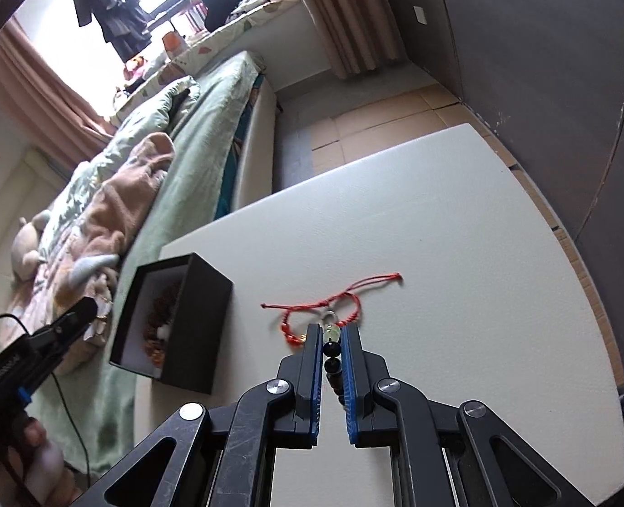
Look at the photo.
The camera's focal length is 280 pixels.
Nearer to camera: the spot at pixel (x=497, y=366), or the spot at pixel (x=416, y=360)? spot at pixel (x=497, y=366)
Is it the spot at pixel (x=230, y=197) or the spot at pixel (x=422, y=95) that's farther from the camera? spot at pixel (x=422, y=95)
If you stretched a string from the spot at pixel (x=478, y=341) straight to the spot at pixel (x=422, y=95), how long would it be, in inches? 49.7
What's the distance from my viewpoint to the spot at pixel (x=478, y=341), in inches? 6.0
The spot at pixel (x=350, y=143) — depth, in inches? 42.1
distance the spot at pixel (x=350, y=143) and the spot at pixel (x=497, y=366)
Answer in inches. 42.0
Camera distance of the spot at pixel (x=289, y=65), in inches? 54.8
